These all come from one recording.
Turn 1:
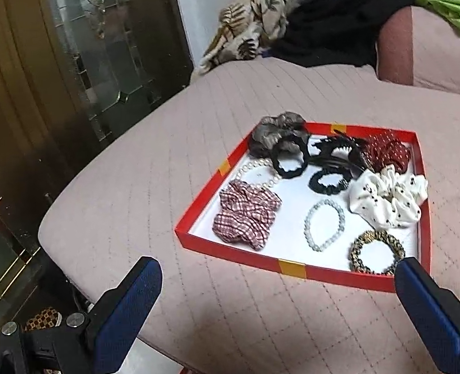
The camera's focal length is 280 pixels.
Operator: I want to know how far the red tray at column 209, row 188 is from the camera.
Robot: Roughly 0.361 m from the viewpoint.
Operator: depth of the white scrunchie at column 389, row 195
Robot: I'd estimate 0.270 m.
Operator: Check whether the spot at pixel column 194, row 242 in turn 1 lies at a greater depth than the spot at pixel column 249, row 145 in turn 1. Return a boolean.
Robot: false
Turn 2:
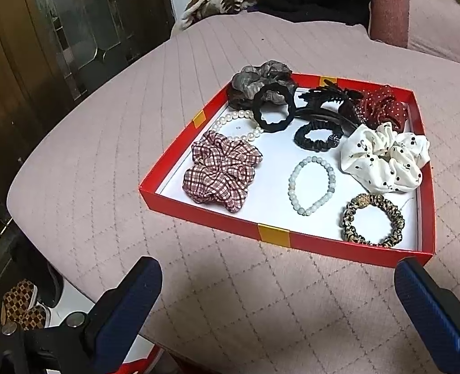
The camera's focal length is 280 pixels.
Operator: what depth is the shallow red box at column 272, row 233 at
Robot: Close to 0.213 m.
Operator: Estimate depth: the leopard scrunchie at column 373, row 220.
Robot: It's 0.216 m away.
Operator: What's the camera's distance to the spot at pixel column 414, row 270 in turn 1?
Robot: That's 0.082 m.
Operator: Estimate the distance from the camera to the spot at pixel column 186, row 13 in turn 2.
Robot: The camera is 0.765 m from the spot at pixel column 186, row 13 in turn 2.
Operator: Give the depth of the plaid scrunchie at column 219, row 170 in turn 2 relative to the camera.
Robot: Close to 0.256 m.
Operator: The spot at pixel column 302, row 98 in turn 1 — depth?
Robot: That's 0.579 m.
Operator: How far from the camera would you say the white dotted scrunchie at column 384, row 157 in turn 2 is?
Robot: Around 0.236 m.
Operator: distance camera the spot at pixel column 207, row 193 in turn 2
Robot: Estimated at 0.232 m.
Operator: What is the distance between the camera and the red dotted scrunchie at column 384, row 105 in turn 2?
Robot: Roughly 0.290 m.
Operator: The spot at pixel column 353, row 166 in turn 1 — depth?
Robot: That's 0.331 m.
